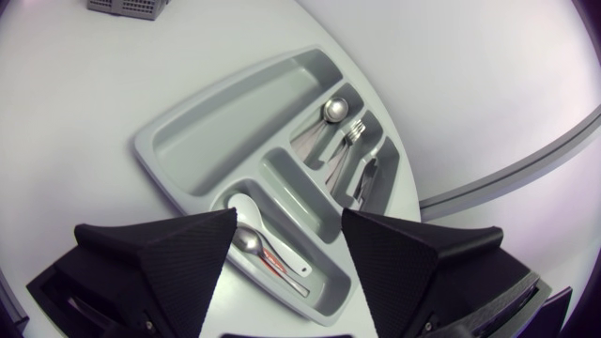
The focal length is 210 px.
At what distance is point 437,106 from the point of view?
56.7cm

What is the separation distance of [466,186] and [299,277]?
0.53 metres

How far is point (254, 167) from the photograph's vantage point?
0.20 metres

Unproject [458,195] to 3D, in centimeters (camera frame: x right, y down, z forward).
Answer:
(46.1, 10.4, 45.2)

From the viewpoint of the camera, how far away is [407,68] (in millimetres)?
556

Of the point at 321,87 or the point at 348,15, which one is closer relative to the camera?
the point at 321,87

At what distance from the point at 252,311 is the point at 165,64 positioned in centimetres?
30.8

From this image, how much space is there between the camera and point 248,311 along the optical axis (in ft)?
0.57

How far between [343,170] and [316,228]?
0.416ft

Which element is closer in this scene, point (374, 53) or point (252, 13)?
point (252, 13)

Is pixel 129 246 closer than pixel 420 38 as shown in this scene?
Yes

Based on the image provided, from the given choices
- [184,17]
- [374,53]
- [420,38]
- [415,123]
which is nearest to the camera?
[184,17]

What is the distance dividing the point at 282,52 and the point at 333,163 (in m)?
0.24

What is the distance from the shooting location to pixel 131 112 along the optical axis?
6.97 inches

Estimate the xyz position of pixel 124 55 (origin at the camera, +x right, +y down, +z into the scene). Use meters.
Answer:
(-0.212, -0.130, 0.184)

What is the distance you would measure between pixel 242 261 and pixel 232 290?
4.5 centimetres

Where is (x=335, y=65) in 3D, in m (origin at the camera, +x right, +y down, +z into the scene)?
(0.082, -0.174, 0.368)

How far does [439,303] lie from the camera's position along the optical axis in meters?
0.04

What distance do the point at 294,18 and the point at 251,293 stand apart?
611 millimetres

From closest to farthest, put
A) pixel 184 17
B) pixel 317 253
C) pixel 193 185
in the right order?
1. pixel 193 185
2. pixel 317 253
3. pixel 184 17

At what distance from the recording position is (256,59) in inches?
12.97

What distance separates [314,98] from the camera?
1.242 feet

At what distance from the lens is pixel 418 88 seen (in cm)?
57.3
